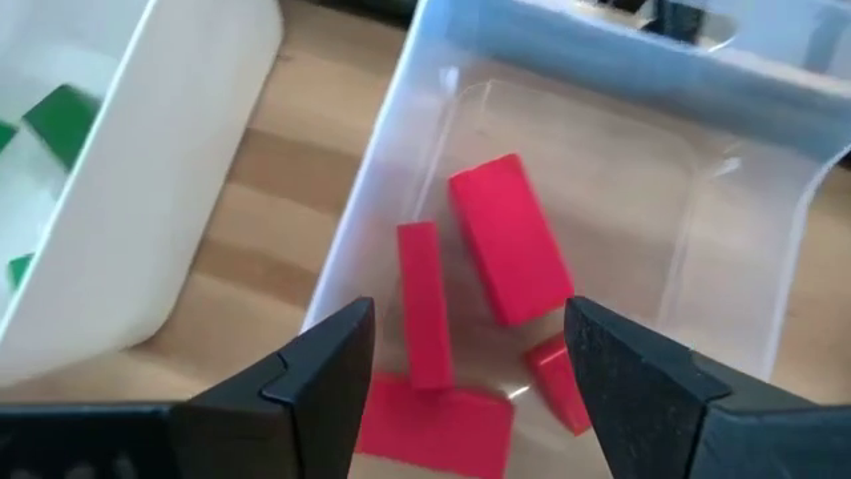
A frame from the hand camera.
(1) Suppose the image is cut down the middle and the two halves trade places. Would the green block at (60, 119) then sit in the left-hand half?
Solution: no
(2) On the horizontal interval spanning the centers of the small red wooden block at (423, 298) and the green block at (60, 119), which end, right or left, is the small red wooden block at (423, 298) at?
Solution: right
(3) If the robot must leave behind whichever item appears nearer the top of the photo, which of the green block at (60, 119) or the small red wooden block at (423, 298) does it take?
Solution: the small red wooden block
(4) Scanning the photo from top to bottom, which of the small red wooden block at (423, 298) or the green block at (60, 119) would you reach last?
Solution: the small red wooden block
